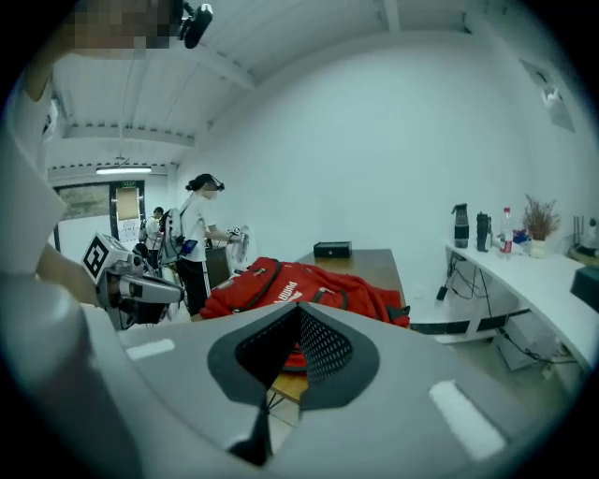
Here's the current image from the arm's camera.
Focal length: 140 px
is the camera less than 2.6 m away from pixel <280, 198>
Return JSON. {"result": true}
How far apart are pixel <280, 198> and pixel <387, 170> in real space, point to point? [metres] Return JSON. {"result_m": 0.91}
How far does pixel <228, 185> lie from the point of view of this shot? [metres] Return JSON. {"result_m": 1.63}
Give me the range from the camera to pixel <276, 221>. [metres] Return JSON. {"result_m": 1.33}
What's the depth to pixel <270, 141>? [metres] Return JSON. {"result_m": 1.23}
